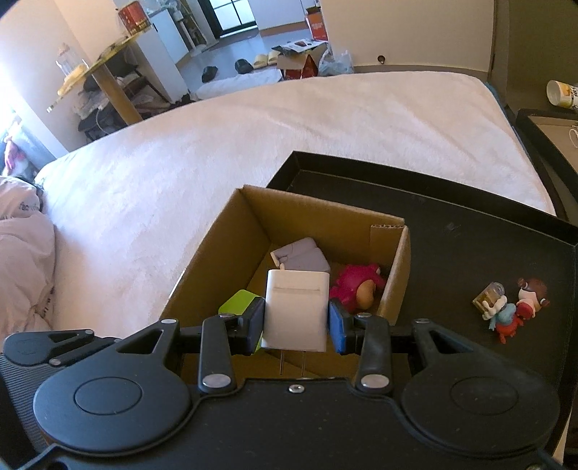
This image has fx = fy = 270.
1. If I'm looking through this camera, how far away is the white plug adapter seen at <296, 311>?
12.7 cm
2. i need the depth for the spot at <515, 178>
27.9 cm
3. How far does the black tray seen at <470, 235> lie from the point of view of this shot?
26.7 cm
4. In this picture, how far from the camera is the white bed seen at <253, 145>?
45.8 cm
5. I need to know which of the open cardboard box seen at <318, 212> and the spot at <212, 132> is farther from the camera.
the spot at <212, 132>
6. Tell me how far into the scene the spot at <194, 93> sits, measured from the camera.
173.7 cm
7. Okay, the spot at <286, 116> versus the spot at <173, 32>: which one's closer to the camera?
the spot at <286, 116>
